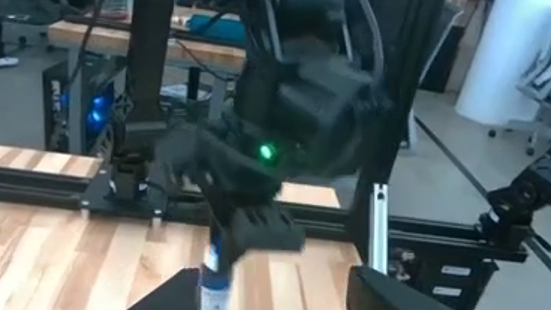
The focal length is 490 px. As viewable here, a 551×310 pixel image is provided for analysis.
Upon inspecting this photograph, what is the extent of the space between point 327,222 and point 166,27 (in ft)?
1.279

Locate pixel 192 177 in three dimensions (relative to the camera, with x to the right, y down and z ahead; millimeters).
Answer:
(-70, 19, 401)

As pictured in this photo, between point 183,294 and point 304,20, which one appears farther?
point 304,20

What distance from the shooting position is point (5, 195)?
0.698m

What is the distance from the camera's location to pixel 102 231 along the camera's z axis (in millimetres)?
675

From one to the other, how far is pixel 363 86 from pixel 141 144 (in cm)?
40.5

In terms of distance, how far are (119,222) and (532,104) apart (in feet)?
15.812

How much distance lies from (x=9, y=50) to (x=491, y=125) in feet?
15.044

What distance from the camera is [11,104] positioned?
3.387 metres

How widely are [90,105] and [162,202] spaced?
1.541 metres

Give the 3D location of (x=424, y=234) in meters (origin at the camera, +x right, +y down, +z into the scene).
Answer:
(0.239, 0.129, 0.795)

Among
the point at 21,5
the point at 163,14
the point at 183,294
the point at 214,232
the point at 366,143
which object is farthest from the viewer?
the point at 21,5

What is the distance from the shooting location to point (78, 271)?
585 mm

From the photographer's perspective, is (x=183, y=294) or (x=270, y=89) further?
(x=270, y=89)

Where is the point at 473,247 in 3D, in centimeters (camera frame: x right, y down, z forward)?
(31.4, 14.9, 78.5)

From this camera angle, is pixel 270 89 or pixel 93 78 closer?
pixel 270 89

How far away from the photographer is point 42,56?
4.524 metres

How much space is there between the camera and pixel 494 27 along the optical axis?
15.210ft

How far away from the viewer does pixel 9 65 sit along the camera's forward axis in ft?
13.750

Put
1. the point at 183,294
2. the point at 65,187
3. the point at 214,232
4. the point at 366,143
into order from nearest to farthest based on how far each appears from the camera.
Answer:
the point at 183,294 → the point at 366,143 → the point at 214,232 → the point at 65,187

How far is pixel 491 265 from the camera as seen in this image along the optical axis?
79.6 cm

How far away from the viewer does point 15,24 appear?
4.670 meters

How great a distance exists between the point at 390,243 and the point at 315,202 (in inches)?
5.99
